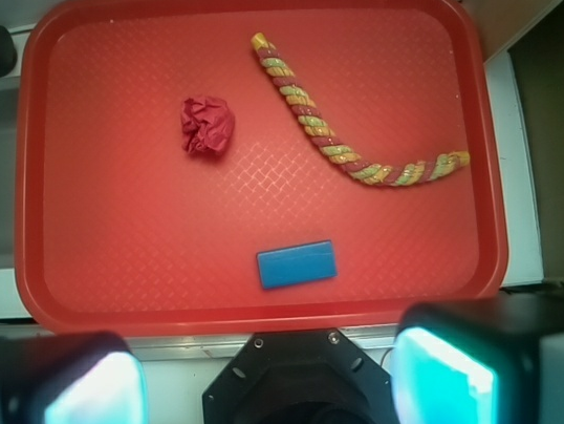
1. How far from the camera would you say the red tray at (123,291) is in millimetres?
Looks like 278 millimeters.
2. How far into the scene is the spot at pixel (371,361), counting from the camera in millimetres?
The camera is 264 millimeters from the spot at pixel (371,361).
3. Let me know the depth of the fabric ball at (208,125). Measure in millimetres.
Its depth is about 261 millimeters.
